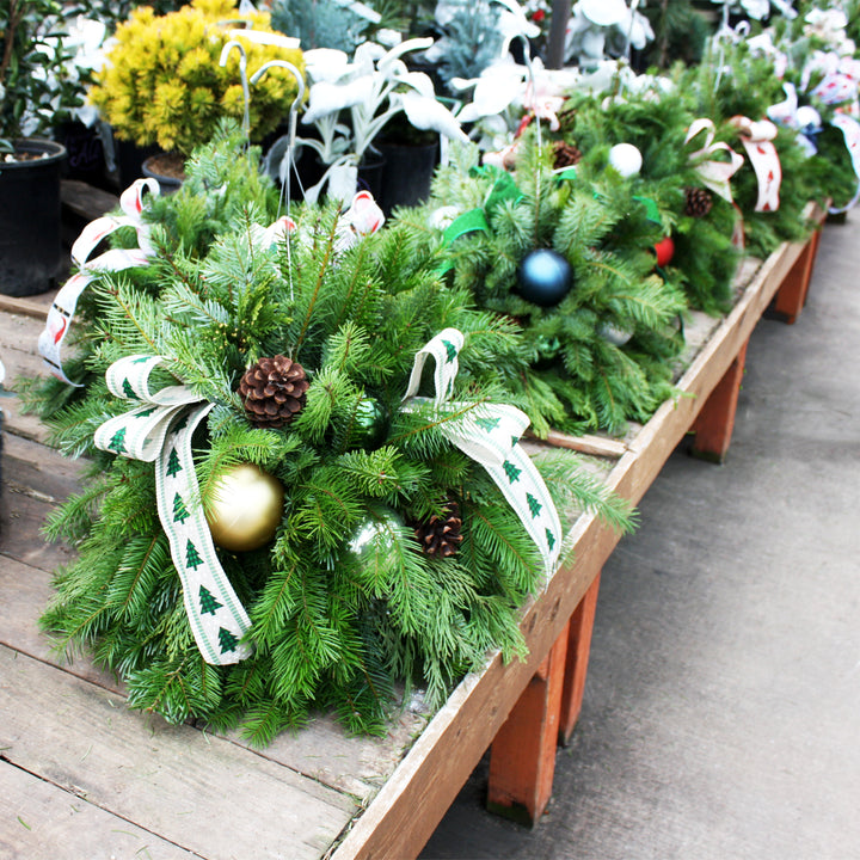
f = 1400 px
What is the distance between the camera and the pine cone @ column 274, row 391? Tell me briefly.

Somewhere near 3.9 feet.

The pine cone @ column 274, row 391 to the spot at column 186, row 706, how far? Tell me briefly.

About 0.9 feet apart.

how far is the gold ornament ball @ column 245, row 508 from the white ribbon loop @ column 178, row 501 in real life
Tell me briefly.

0.2 feet or so.

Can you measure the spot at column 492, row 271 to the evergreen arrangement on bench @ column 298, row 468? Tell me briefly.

Just about 2.0 feet.

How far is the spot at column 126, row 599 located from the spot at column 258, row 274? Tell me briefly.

Looks like 1.0 feet.

